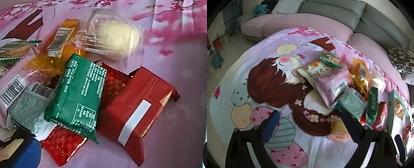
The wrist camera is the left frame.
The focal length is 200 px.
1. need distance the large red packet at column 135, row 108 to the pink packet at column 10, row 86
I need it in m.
roughly 0.155 m
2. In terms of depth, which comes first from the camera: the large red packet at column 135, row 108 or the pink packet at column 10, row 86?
Closer: the large red packet
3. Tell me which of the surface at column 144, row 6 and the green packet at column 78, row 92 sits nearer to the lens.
The green packet at column 78, row 92 is in front.
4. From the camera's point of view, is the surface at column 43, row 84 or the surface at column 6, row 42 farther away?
It would be the surface at column 6, row 42.
